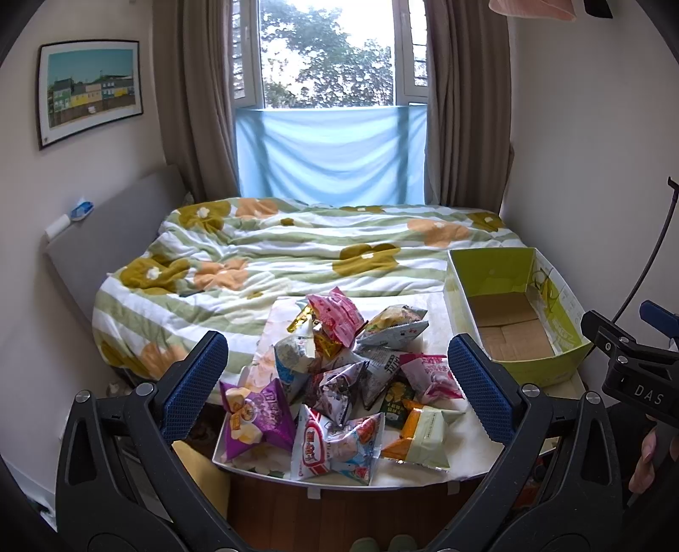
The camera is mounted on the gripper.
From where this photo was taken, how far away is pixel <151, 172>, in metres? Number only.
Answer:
1.266
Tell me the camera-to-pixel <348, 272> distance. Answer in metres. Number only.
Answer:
1.060
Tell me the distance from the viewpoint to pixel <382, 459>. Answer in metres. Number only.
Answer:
0.326
